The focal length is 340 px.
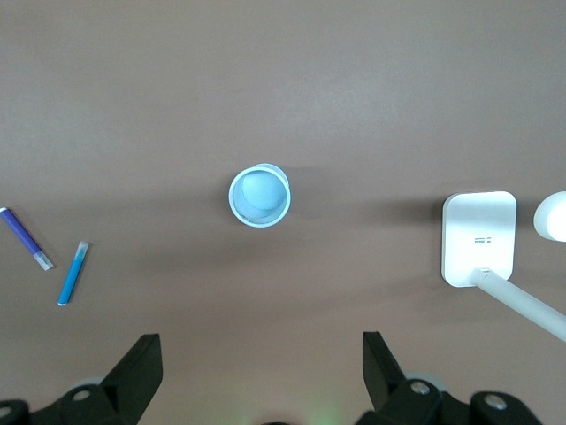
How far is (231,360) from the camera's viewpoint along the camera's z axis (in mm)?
668

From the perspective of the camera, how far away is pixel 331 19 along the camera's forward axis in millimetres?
530

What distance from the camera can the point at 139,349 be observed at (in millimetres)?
132

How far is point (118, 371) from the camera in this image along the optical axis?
11.7cm

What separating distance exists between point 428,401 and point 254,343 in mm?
602

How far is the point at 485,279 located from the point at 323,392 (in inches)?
14.73

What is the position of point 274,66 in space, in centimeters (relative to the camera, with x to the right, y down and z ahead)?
(-1.7, -23.6, 54.7)

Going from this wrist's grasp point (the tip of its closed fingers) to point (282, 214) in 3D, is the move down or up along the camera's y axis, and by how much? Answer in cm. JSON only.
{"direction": "up", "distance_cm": 5.9}

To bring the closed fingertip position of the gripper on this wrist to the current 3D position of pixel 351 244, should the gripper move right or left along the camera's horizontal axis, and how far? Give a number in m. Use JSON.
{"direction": "right", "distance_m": 0.129}

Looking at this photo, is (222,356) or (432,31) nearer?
(432,31)

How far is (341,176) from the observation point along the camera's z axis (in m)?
0.583

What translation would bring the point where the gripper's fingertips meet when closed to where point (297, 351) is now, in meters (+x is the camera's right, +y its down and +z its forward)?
(0.035, 0.205, 0.495)

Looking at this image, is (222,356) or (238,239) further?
(222,356)

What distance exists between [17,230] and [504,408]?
2.450ft

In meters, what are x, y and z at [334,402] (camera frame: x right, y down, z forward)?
(0.100, 0.378, 0.683)

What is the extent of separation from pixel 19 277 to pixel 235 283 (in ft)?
1.345

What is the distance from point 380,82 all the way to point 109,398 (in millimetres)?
557

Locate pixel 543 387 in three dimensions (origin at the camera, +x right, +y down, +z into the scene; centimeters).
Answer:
(50.4, 33.9, 66.4)

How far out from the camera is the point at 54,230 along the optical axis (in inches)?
24.31

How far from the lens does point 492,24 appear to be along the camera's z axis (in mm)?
525

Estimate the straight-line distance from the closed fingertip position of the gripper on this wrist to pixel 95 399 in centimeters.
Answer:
7.8

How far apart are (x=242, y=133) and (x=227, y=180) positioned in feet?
0.274

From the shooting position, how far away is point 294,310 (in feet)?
2.101

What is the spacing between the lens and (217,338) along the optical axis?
2.157 feet

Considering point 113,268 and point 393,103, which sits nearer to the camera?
point 393,103
